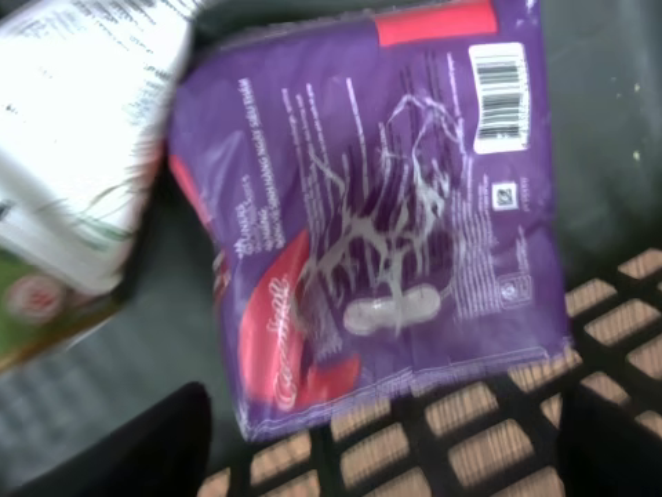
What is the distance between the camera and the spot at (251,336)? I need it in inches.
approx. 5.4 inches

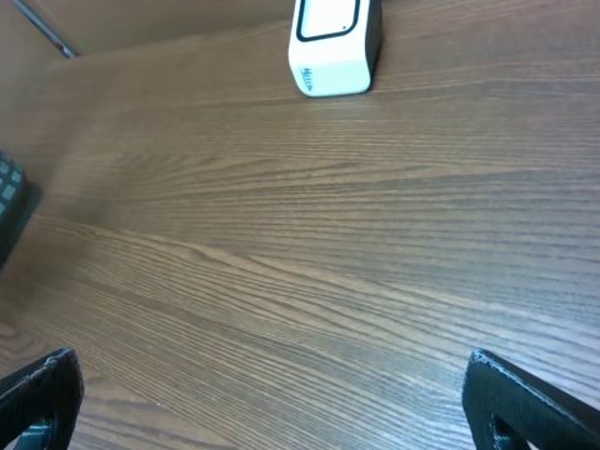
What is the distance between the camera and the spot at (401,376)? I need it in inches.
approx. 12.1 inches

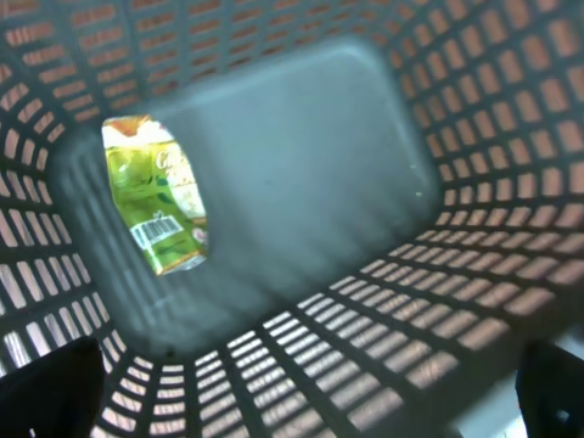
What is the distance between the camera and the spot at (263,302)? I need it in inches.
approx. 15.1 inches

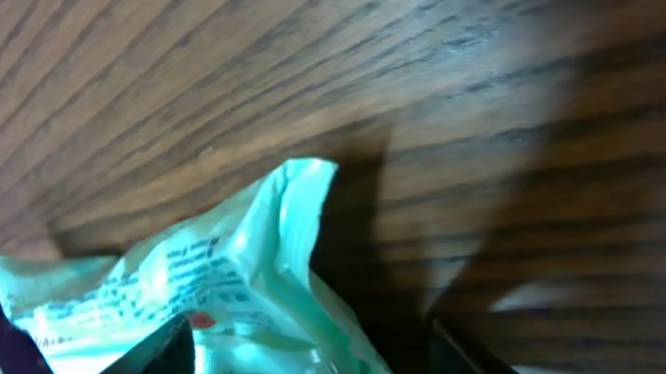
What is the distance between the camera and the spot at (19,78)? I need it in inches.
approx. 4.8 inches

